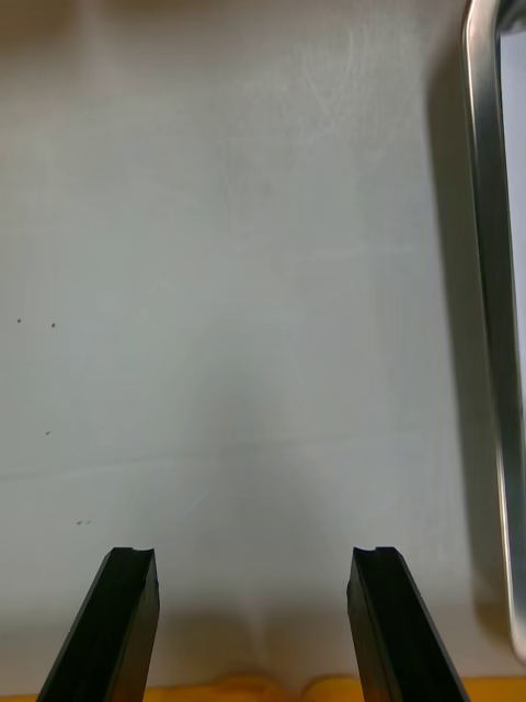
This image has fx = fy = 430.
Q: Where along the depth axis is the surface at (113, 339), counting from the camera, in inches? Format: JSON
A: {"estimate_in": 8.9}
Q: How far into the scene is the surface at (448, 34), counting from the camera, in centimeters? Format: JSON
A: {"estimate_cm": 18.0}
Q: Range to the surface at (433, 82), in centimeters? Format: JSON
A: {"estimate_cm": 18.5}
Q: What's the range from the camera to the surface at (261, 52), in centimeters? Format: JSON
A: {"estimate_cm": 18.8}
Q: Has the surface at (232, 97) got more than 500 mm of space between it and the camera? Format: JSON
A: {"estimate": false}
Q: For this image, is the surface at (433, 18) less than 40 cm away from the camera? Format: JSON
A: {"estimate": true}
